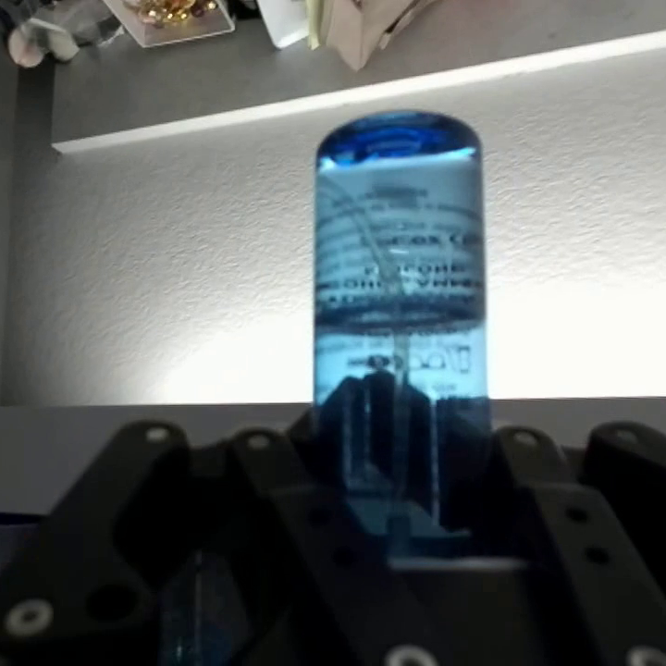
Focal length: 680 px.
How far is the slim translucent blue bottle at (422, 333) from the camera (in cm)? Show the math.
Real size ~ 3.2 cm
Edges: (314, 333), (485, 333)
Apparent size = 485 - 314 = 171 px
Depth = focal length * real size / apparent size = 680 * 3.2 / 171 = 12.7 cm
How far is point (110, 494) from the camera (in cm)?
10.9
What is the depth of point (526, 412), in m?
0.281
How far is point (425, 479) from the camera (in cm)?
12.3
